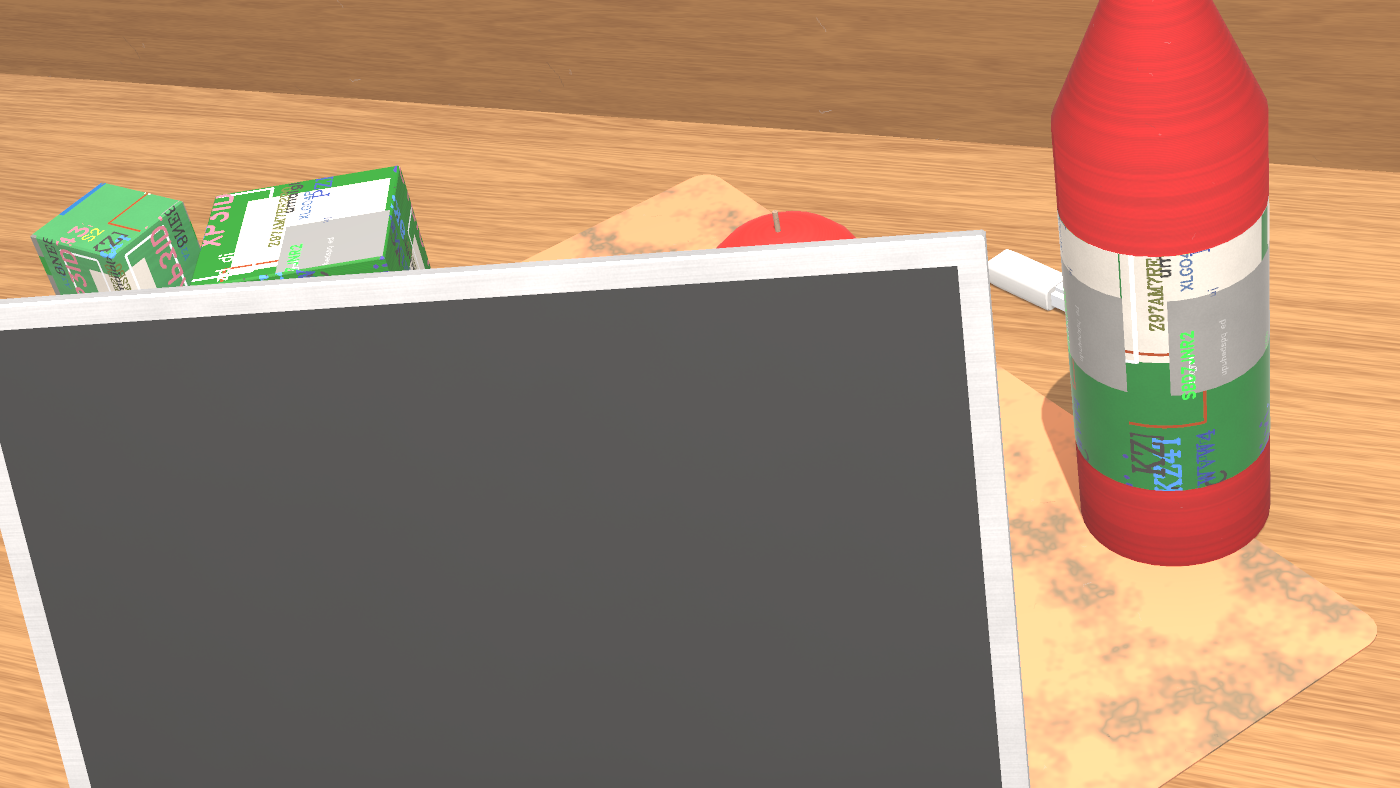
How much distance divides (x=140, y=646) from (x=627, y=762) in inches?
7.13

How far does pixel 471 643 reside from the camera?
725mm

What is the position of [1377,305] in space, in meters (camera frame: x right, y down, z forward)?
(0.304, -0.040, 0.934)

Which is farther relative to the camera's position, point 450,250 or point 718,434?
point 450,250

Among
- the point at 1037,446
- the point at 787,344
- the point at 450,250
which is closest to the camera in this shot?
the point at 787,344

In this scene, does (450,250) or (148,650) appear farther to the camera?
(450,250)

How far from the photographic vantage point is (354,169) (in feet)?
3.902

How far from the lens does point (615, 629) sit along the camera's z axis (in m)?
0.713

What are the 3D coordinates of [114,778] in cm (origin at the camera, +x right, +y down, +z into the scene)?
(-21.8, 14.3, 77.3)

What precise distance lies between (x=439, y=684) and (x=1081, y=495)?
279 mm

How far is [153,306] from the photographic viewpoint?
0.698m

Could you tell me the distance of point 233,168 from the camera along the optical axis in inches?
47.82

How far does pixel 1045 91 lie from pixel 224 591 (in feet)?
2.572

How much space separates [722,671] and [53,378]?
251mm

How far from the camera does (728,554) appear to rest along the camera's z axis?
0.695m

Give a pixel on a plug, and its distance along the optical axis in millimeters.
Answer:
(1027,279), 973 millimeters

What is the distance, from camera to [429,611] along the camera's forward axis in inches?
28.46

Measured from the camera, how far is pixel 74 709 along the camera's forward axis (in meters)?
0.764
